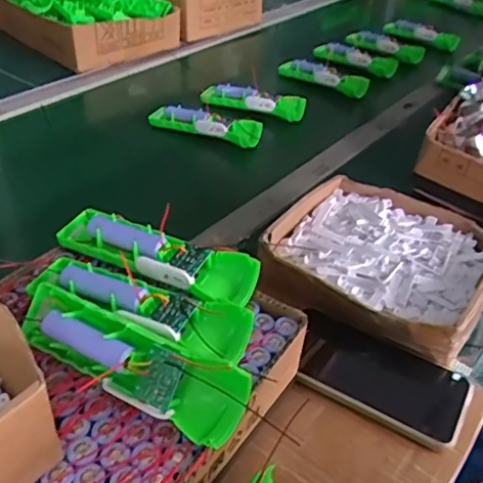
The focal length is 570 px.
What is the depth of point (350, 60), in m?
1.115
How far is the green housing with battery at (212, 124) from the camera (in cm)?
83.2
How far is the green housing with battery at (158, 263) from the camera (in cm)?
46.0
